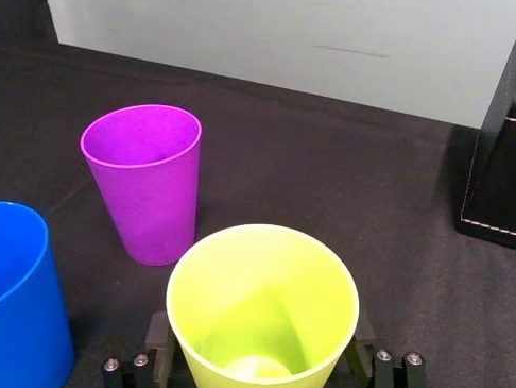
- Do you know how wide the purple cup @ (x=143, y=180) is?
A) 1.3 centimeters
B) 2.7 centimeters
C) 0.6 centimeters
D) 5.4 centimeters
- D
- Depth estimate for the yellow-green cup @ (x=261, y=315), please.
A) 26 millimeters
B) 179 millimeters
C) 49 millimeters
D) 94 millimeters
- B
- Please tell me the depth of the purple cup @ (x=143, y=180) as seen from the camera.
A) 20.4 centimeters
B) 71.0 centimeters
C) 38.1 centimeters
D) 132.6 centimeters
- A
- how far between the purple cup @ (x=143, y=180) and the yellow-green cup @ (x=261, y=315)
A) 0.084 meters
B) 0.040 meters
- A
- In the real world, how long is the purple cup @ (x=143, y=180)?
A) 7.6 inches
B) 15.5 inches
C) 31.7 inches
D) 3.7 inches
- D
